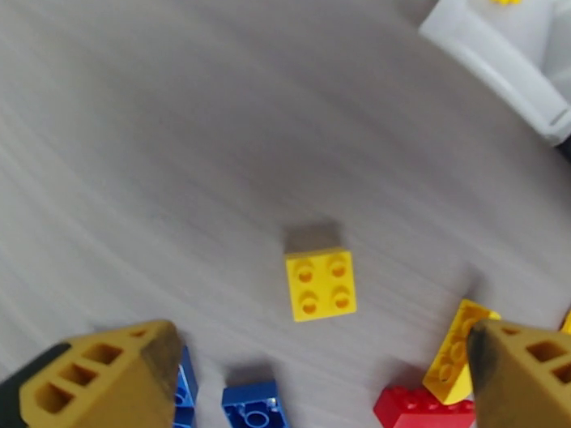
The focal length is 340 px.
> Determine whether the red lego at (407, 413) must move left or right to become horizontally centred in the image.
left
> What 3D move in camera directions (left/right, up/down, forward/back) takes the red lego at (407, 413) to the position of the yellow lego at (320, 275)? [meters] Count left and up and forward as positive.
[+0.050, +0.087, +0.007]
